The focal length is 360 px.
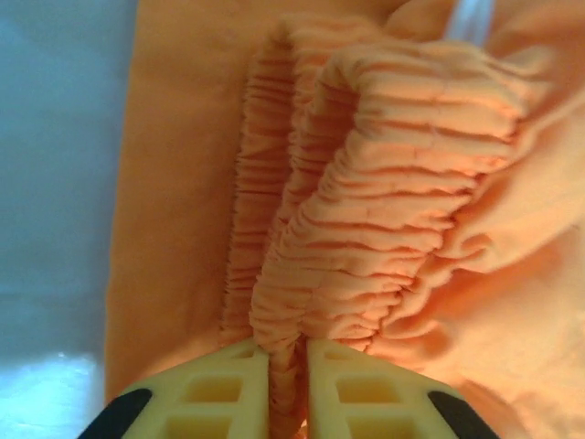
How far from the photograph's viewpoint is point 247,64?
89 millimetres

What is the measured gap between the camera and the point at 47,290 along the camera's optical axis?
0.279 feet

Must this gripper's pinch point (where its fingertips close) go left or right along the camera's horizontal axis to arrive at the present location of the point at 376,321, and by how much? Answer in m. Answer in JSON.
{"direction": "right", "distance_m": 0.021}

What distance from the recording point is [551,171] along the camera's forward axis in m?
0.079

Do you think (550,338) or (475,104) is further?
(550,338)

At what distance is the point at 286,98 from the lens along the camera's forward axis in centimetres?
8.8

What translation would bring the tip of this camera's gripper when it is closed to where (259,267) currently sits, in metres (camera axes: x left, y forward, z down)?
(0.008, 0.000, -0.023)

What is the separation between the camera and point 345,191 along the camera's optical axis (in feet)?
0.233

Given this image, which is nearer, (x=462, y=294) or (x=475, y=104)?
(x=475, y=104)

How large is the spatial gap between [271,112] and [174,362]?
0.071m

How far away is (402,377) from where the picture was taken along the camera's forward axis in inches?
2.72

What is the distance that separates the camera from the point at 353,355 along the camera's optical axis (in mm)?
79

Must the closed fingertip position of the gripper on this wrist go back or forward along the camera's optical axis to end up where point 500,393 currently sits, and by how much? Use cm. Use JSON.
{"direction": "forward", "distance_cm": 2.1}

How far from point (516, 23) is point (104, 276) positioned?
4.63 inches

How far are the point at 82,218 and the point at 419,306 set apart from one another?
8.4 cm

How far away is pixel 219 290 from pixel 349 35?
7.2cm

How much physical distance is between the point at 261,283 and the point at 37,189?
0.177ft

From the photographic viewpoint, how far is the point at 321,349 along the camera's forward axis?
0.080 metres

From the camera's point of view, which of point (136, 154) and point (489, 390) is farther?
point (489, 390)

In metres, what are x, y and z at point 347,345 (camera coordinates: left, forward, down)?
(-0.015, 0.089, 0.030)

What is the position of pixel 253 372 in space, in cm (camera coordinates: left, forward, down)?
(0.6, 7.1, 3.0)

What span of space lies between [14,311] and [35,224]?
21 millimetres

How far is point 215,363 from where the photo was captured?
7.4cm

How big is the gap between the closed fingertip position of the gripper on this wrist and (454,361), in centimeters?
4.6

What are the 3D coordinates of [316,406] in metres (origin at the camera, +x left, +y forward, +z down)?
(-0.005, 0.061, 0.032)
